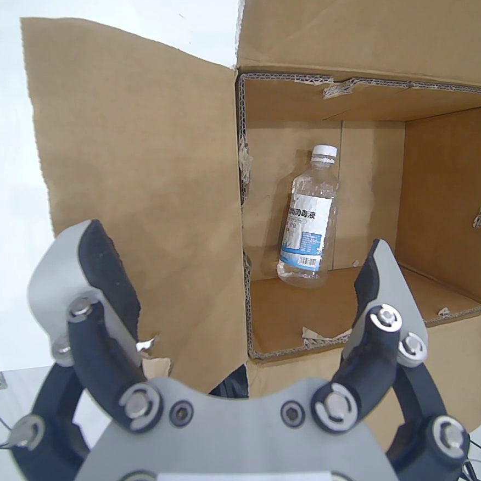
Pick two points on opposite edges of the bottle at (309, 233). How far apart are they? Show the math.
Actual span ≈ 18.2 cm
Opposite edges: (299, 287), (326, 145)
Span in pixels = sqrt((326 - 299)^2 + (287 - 145)^2) = 145 px
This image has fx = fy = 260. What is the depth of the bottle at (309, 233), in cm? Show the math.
Distance from the camera = focal length * actual span / span in pixels = 260 * 18.2 / 145 = 32.6 cm
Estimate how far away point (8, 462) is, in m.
0.973
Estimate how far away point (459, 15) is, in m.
0.159
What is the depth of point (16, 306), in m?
0.324
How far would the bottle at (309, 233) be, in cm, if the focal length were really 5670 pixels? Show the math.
Distance from the camera = focal length * actual span / span in pixels = 5670 * 18.2 / 145 = 711.7 cm
